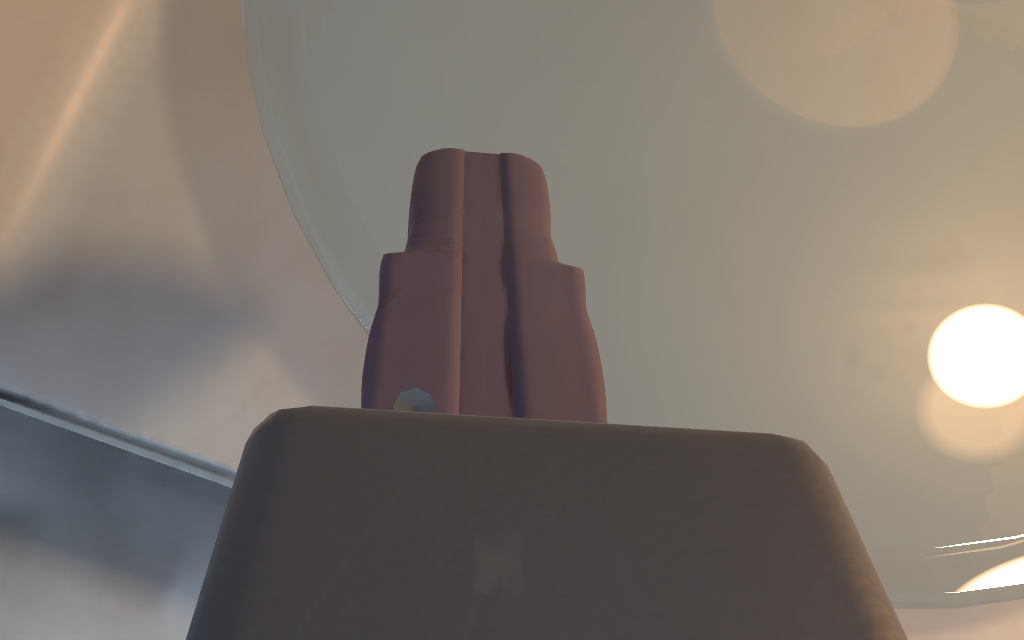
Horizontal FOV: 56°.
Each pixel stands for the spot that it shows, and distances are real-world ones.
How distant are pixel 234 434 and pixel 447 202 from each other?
78 mm

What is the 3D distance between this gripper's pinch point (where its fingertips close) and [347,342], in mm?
50

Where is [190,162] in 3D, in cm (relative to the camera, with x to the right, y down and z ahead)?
(-6.8, -3.3, 20.5)

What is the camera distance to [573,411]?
104mm

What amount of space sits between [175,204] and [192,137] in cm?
1.5

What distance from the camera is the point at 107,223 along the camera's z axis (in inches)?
7.88

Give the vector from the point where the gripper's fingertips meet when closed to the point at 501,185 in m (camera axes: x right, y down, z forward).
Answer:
(0.004, 0.000, -0.016)

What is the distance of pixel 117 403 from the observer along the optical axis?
0.631ft

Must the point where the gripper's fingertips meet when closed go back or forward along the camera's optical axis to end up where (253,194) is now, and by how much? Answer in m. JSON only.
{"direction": "forward", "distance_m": 0.037}

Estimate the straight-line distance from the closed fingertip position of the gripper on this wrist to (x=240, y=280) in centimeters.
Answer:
6.2

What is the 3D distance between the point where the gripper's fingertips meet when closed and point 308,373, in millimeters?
57

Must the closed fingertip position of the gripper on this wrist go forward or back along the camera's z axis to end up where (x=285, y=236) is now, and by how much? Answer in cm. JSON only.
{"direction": "forward", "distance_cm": 3.6}

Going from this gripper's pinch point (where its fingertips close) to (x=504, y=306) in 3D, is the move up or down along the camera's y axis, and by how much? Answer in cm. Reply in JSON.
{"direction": "down", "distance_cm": 2.0}

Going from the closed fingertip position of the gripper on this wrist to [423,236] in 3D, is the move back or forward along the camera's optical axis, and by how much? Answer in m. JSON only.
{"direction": "back", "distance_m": 0.032}

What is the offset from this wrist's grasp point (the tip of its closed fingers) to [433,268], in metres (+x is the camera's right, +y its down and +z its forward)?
(-0.004, 0.015, -0.041)

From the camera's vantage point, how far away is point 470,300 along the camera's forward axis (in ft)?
0.401

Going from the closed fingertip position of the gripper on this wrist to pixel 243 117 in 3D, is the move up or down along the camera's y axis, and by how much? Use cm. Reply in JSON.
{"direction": "up", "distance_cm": 2.2}

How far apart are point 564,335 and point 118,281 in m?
0.120

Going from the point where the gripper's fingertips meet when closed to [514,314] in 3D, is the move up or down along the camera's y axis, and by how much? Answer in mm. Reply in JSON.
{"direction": "down", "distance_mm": 21}

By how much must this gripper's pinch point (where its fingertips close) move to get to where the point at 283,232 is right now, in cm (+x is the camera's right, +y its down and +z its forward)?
(-4.2, 0.3, 3.6)
